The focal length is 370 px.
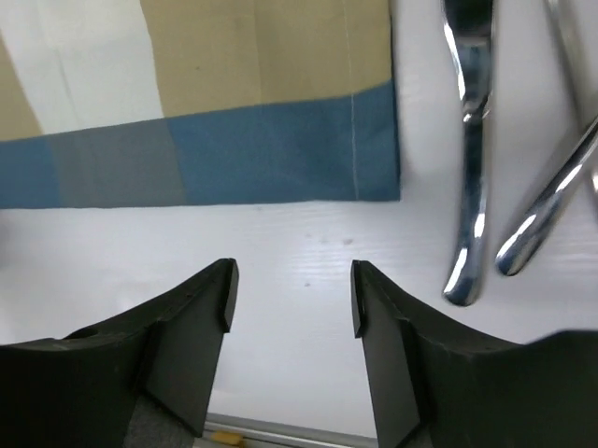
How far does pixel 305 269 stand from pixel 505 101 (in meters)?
0.15

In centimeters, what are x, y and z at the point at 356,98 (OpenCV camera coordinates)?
(2.6, -6.5, 19.3)

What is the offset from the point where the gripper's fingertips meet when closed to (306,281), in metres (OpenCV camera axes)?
(0.006, 0.022, 0.104)

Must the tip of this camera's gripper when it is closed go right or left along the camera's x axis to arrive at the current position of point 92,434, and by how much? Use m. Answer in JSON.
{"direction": "left", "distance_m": 0.030}

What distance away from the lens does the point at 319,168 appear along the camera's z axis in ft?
0.70

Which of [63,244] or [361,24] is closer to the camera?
[361,24]

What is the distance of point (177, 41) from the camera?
222mm

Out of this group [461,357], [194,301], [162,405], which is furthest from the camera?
[194,301]

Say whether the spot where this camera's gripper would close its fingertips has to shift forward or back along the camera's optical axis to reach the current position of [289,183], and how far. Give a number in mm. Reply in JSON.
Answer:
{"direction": "forward", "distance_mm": 77}

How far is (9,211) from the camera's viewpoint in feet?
1.20

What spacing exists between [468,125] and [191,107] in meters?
0.17

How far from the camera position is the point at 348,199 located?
0.700 ft

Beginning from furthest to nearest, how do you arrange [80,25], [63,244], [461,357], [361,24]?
[63,244] → [80,25] → [361,24] → [461,357]

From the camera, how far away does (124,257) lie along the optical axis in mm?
320

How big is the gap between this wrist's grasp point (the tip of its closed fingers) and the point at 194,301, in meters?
0.05

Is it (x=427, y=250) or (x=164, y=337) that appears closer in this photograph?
(x=164, y=337)

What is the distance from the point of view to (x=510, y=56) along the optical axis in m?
0.16

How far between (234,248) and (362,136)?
126 mm

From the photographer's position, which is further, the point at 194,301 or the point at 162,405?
the point at 194,301

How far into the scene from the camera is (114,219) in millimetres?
308

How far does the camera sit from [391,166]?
0.643 feet

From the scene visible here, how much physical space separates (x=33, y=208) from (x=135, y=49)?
0.686 ft

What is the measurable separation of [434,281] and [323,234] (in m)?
0.07

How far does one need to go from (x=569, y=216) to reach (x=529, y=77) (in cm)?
6.9

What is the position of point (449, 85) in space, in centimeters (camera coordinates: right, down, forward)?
(6.9, -6.6, 17.7)

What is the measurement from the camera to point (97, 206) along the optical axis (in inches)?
11.99

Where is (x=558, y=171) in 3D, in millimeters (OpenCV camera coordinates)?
(119, -24, 171)
